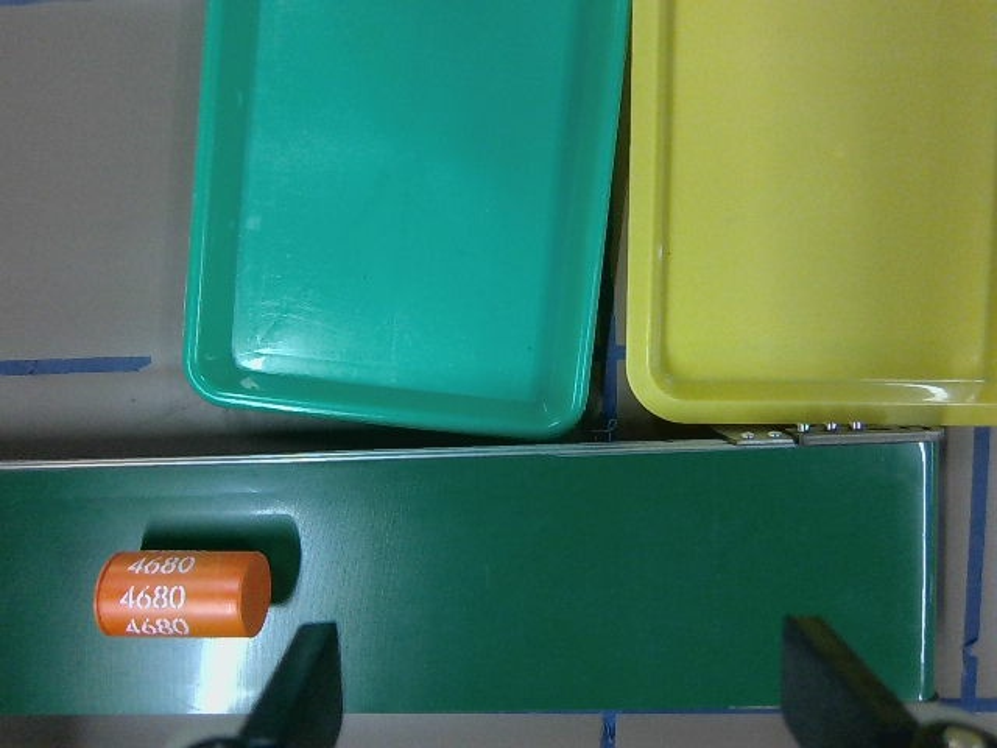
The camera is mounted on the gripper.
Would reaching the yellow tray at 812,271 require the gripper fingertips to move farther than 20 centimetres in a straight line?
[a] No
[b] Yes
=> [b] Yes
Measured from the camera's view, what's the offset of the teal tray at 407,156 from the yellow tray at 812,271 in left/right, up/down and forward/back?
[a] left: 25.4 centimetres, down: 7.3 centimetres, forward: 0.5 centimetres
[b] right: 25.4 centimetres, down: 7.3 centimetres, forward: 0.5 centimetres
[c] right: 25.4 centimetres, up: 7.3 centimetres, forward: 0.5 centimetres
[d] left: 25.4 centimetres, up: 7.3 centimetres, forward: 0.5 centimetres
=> [d] left: 25.4 centimetres, up: 7.3 centimetres, forward: 0.5 centimetres
